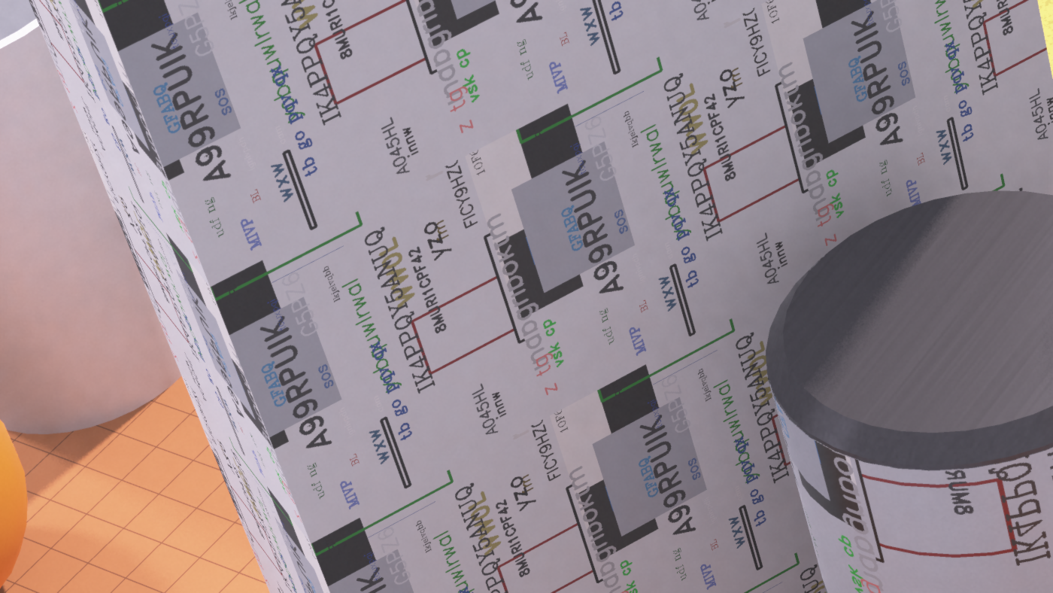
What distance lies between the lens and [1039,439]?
590 millimetres

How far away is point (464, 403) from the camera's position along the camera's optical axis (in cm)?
64.1

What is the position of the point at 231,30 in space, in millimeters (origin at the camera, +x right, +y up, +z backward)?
(-49, 44, -581)

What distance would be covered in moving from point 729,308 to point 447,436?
0.060 m

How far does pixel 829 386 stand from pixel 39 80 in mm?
237

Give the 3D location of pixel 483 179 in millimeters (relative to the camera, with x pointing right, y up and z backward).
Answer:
(-8, 21, -619)

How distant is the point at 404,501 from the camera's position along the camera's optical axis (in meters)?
0.646

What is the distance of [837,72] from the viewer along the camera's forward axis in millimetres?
644

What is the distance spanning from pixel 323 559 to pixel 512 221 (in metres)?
0.073

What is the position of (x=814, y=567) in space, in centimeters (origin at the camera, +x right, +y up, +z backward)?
(5.8, -5.4, -70.2)

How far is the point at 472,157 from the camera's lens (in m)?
0.616

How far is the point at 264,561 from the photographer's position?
2.333 ft

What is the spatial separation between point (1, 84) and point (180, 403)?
0.347ft

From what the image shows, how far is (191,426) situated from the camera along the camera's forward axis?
2.719 feet

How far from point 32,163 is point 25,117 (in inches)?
0.50

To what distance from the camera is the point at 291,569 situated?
68.0 cm

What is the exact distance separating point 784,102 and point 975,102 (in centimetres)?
4.3

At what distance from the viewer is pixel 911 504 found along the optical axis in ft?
1.971
